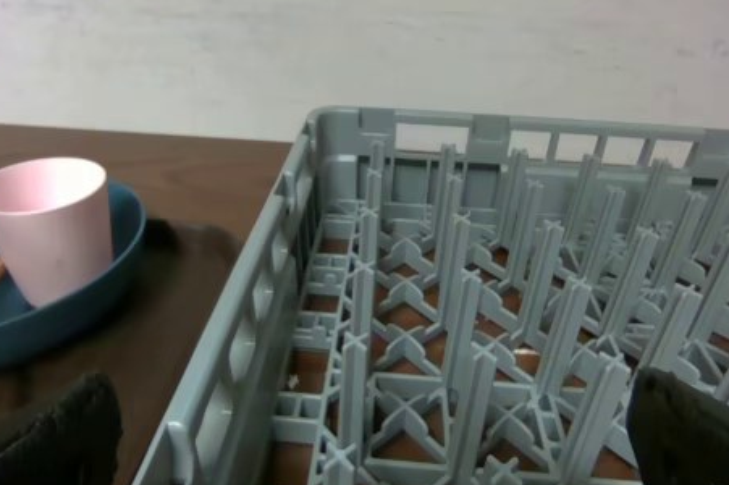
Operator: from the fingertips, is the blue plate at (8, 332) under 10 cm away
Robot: no
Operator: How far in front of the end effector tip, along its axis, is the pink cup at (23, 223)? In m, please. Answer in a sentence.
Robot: Only counting the approach direction, the pink cup at (23, 223) is forward of the fingertip plane by 0.192 m.
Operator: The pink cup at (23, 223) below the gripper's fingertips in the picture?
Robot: No.
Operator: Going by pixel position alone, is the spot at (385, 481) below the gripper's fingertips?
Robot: Yes.
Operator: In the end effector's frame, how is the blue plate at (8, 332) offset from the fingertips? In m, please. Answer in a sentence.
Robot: The fingertips will meet the blue plate at (8, 332) after a gripper-frame move of 0.191 m left, 0.098 m down and 0.156 m forward.
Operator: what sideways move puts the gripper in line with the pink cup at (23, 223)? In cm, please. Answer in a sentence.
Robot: Relative to the jaws, the side-to-side position of the pink cup at (23, 223) is 19.1 cm left.
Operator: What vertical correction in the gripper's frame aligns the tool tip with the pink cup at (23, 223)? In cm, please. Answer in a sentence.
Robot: The up/down offset of the pink cup at (23, 223) from the tool axis, in the gripper's own frame, is 5.1 cm down.
